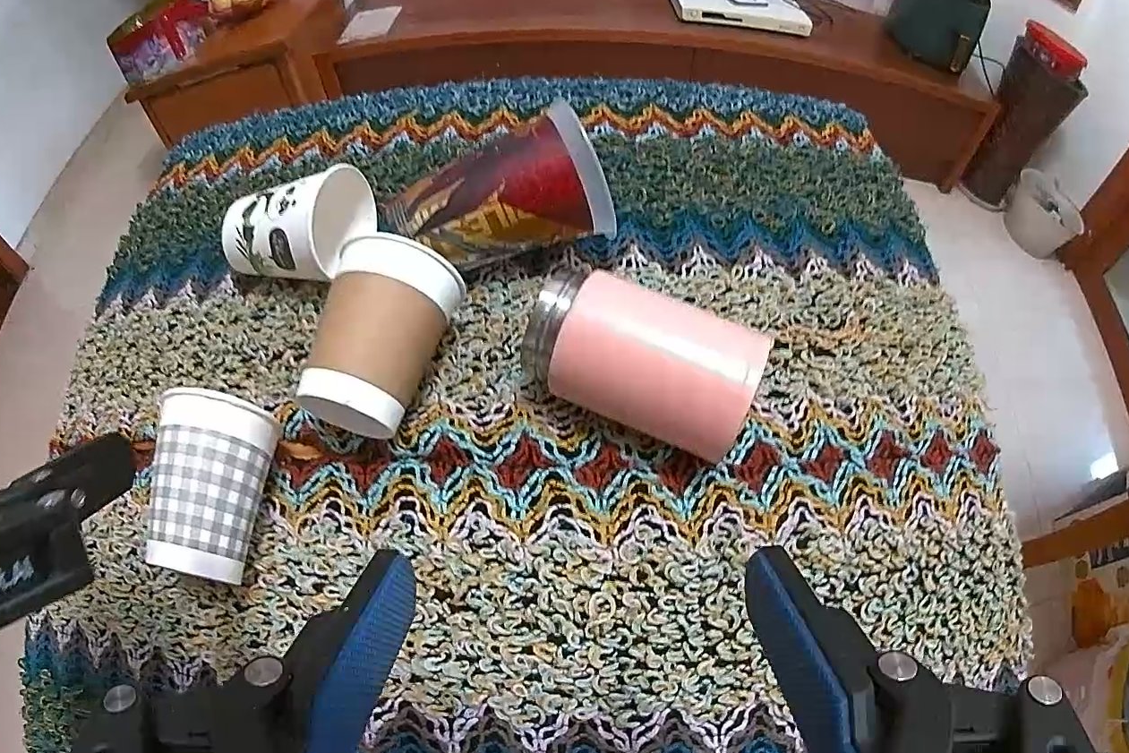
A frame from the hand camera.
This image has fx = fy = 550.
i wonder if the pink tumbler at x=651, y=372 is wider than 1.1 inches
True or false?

True

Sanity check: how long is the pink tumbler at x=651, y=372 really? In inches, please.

About 4.1 inches

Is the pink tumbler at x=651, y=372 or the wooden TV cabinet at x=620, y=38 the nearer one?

The pink tumbler

